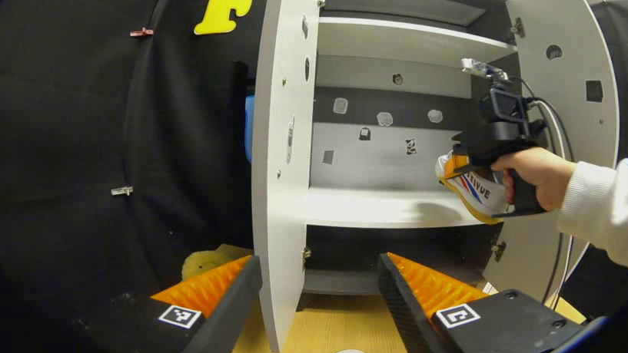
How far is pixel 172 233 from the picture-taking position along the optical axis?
0.875 meters

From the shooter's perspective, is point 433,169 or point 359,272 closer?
point 359,272

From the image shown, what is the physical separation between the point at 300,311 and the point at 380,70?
801 mm

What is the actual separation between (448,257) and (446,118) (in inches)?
18.61

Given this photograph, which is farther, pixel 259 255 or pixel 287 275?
pixel 287 275

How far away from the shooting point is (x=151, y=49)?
27.82 inches

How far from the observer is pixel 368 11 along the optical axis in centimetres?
57.3

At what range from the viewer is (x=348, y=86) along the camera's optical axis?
2.168ft

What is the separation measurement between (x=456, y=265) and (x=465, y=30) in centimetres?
81.5

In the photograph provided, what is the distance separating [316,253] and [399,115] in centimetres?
51.1

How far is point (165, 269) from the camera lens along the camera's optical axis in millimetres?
890

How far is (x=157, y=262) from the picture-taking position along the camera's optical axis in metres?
0.876

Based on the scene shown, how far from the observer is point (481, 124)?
22.37 inches

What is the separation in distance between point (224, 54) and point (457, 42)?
0.763 m

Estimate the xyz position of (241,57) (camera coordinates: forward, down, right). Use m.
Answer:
(0.752, -0.476, -0.264)

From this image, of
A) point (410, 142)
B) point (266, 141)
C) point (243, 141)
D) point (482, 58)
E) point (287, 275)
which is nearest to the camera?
point (266, 141)

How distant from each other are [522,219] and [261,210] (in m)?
0.501

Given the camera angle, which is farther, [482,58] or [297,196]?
[482,58]

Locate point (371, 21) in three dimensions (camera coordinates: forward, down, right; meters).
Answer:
(0.384, -0.346, 0.115)

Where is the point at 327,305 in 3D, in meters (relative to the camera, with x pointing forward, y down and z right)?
(0.588, 0.406, 0.033)

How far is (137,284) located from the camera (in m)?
0.739

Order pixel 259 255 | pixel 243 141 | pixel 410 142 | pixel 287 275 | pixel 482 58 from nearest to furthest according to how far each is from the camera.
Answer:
1. pixel 259 255
2. pixel 287 275
3. pixel 482 58
4. pixel 410 142
5. pixel 243 141

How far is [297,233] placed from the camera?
38.3cm
